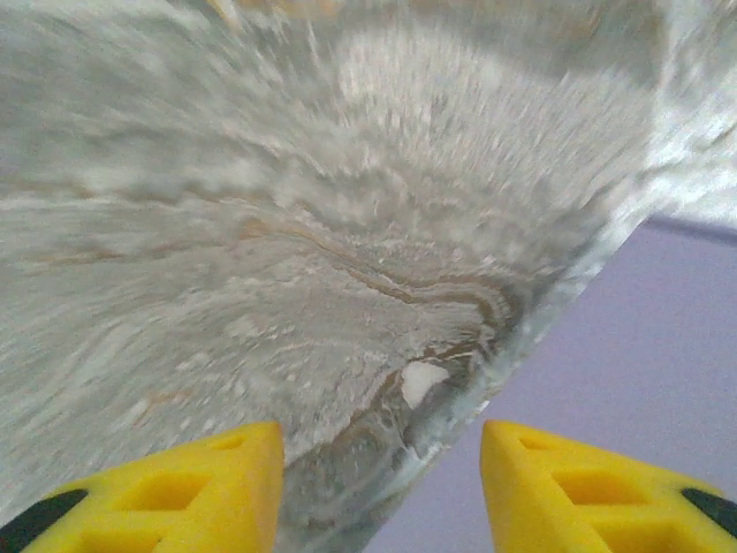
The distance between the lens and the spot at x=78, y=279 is 13.4 cm.
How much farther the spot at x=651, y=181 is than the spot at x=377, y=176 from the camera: 5.8 cm.
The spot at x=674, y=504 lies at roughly 5.9 cm from the camera.
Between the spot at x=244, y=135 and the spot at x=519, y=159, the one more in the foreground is the spot at x=244, y=135.
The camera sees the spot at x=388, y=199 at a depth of 17.0 cm.
